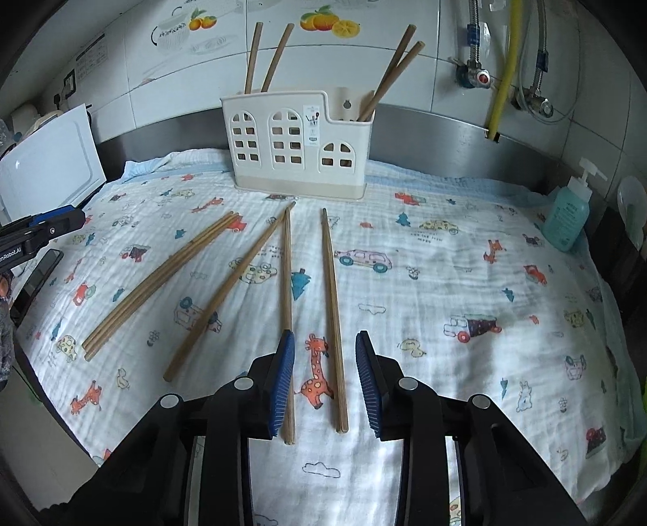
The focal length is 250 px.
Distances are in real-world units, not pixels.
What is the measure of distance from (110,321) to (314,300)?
0.206 m

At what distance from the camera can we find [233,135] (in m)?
0.282

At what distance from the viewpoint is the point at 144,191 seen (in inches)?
14.53

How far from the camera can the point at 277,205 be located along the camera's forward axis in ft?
1.006

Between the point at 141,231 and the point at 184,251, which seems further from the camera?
the point at 141,231

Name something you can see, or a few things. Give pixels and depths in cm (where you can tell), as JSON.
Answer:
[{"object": "teal pump bottle", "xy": [568, 215]}, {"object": "printed cloth", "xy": [445, 283], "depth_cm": 21.6}]

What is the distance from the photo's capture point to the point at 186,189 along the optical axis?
355 mm

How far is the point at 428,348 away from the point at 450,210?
225mm

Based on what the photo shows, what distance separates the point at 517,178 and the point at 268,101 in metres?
0.470

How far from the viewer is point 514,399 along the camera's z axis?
0.130 metres

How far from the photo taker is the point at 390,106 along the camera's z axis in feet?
1.100

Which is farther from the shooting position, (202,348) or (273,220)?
(273,220)

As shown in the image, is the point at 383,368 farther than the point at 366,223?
No

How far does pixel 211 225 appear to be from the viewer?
0.896 feet

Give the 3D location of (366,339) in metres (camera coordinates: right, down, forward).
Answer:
(0.019, 0.028, 0.108)

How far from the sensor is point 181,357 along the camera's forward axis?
161 millimetres

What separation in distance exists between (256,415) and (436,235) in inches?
10.44

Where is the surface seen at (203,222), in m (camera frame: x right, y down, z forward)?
(-0.150, -0.066, 0.284)
